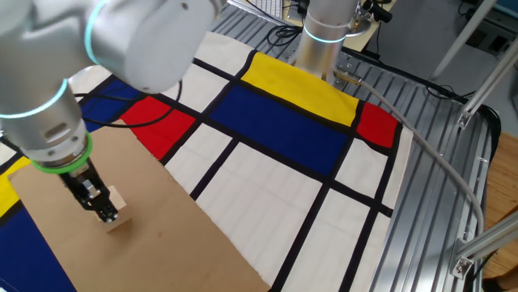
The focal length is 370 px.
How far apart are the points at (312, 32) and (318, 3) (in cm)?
8.4
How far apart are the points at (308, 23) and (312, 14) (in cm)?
3.6
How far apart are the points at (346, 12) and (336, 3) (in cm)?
4.2
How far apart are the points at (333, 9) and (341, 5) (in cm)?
2.4
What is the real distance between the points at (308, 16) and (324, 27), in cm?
6.2
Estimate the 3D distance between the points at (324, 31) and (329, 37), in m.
0.025
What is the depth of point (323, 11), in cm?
95.7
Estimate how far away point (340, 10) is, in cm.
94.1
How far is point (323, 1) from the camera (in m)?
0.942
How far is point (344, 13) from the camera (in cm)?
95.1
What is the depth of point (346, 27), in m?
1.000
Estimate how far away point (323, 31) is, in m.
0.996
